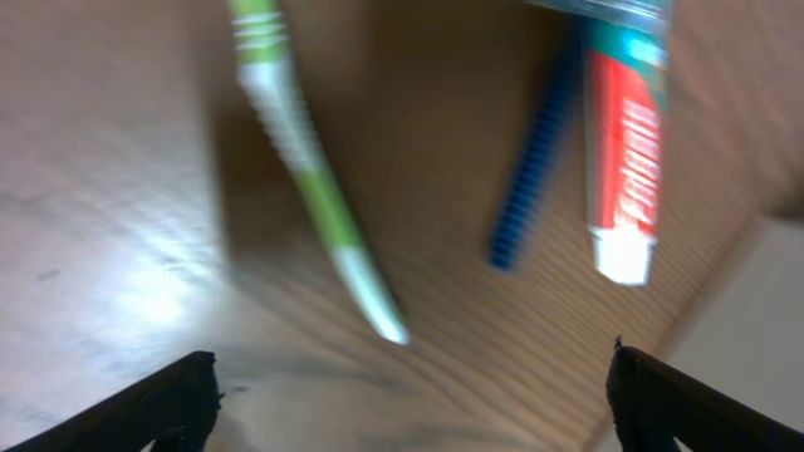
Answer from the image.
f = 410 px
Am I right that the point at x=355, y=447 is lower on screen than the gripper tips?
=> Yes.
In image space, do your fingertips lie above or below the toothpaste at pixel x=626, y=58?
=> The fingertips appear below the toothpaste at pixel x=626, y=58 in the frame.
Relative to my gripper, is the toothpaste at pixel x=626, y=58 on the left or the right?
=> Confirmed: right.
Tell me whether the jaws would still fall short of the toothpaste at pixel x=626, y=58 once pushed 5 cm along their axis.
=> Yes.
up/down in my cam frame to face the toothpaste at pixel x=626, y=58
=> Direction: up.
